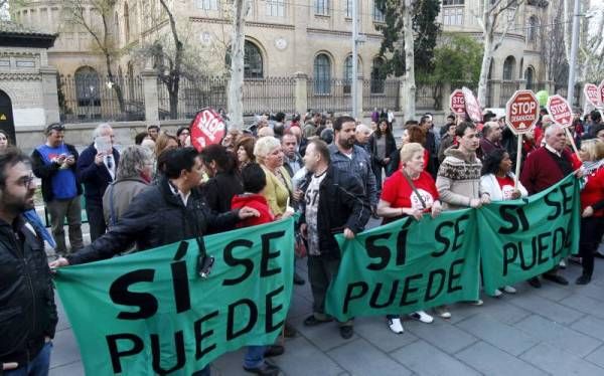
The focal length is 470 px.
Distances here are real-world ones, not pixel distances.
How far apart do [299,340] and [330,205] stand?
4.30ft

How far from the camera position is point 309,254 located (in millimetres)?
4613

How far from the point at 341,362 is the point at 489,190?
2568 mm

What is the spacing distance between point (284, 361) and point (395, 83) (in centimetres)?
3362

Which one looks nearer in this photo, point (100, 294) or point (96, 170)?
point (100, 294)

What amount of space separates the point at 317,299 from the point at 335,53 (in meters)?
33.9

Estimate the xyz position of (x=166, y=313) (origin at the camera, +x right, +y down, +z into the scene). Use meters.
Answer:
(-0.95, 0.88, 3.27)

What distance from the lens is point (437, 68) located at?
34.8 meters

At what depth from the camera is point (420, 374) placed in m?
3.81

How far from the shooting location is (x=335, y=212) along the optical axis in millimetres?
4402

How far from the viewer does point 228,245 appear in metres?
3.55

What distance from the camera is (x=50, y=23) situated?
4134cm

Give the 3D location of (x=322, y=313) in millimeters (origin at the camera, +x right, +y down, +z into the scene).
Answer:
(209, 1269, 4746)

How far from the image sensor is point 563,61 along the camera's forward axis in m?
44.1

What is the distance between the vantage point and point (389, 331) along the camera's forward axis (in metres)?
4.58

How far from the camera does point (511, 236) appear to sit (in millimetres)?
5090

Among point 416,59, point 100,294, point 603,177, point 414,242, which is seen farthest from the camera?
point 416,59

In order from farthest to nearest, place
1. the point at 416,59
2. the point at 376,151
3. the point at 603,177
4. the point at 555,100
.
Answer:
the point at 416,59 → the point at 376,151 → the point at 555,100 → the point at 603,177

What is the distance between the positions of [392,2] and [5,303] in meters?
32.5

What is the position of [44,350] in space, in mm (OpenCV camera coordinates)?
(-1443, 912, 2629)

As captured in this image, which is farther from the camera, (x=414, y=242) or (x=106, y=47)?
(x=106, y=47)

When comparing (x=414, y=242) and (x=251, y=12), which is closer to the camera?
(x=414, y=242)

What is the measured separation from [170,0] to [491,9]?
1959 cm
